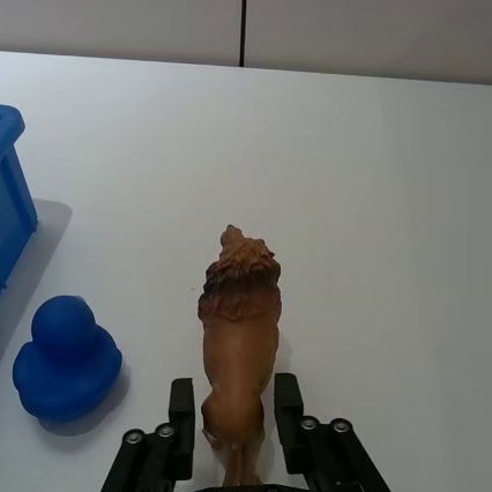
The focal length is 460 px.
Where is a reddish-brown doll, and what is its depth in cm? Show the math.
Pixel: (240, 312)
Opposite edges: (203, 355), (276, 355)
Apparent span = 276 - 203 = 73 px
Physical span ≈ 2.7 cm
Depth = focal length * physical span / apparent span = 460 * 2.7 / 73 = 17.0 cm
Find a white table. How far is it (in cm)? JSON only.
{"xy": [431, 231], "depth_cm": 28.6}
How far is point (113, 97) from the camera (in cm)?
39.9
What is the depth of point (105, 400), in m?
0.208
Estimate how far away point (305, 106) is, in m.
0.391
